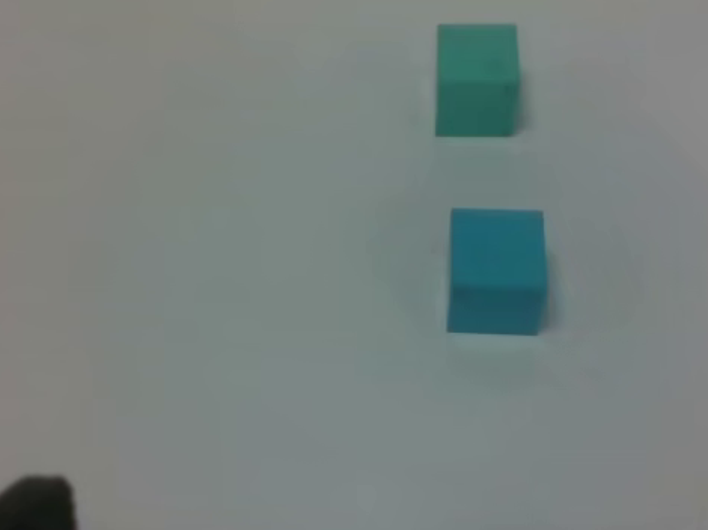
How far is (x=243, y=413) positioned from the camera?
15.04 inches

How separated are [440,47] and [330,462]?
0.216 metres

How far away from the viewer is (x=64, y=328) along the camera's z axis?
410 mm

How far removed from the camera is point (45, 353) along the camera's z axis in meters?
0.403

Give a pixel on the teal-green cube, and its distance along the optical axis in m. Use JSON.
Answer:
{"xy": [478, 77], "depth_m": 0.446}

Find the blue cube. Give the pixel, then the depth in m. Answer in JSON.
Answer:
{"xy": [496, 271], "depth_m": 0.377}

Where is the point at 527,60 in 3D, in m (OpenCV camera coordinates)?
(0.096, -0.112, 0.508)

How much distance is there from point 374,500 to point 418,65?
25.4cm

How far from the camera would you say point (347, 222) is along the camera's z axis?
17.43 inches

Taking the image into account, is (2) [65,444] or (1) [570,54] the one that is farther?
(1) [570,54]

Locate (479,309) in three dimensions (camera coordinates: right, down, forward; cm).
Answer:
(5.3, 1.9, 38.8)

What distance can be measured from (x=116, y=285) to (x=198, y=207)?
57 mm

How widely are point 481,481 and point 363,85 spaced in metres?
0.235

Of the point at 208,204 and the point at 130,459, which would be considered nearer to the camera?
the point at 130,459

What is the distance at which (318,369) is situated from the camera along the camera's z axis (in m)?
0.394

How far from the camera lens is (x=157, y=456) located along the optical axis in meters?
0.371

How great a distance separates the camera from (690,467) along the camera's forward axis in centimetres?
36.2

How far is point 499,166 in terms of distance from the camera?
46.2cm
